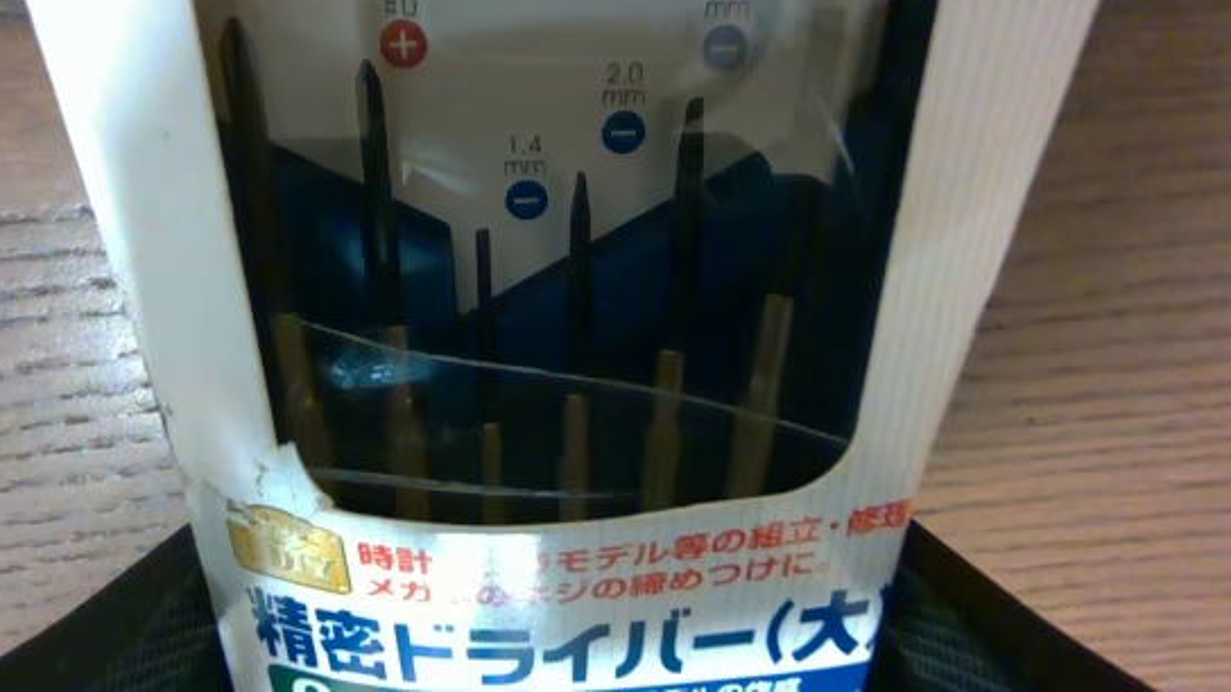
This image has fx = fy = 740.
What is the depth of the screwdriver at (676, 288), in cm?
6.5
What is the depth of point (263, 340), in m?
0.061
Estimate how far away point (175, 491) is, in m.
0.095
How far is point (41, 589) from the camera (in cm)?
10.2
